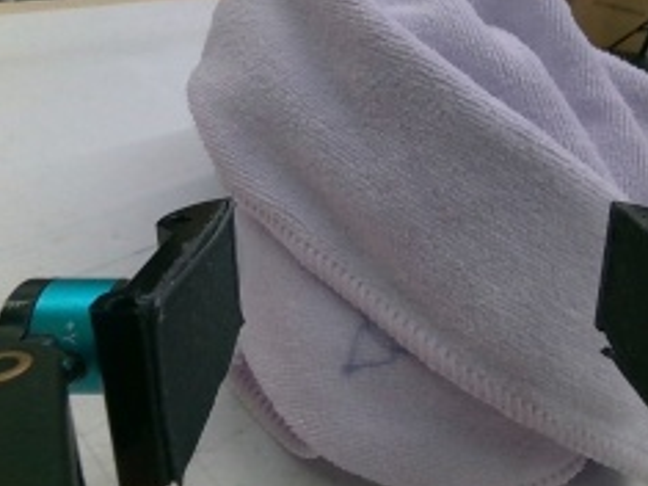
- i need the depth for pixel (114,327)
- 6.9 centimeters
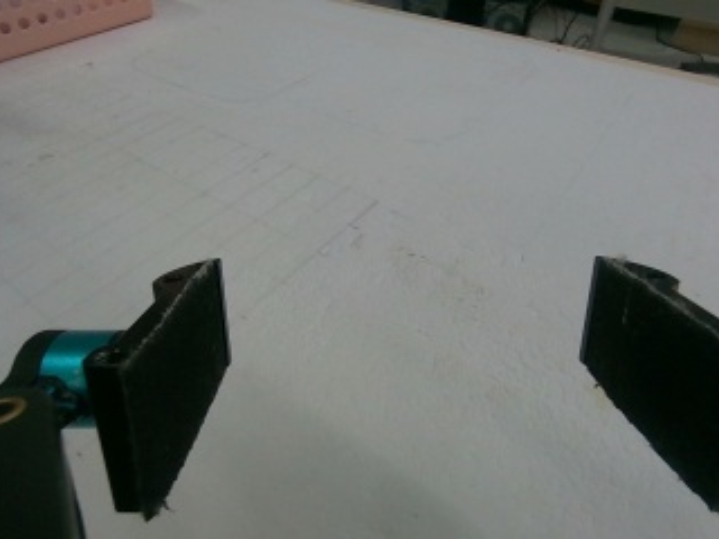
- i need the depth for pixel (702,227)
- 23.8 centimeters
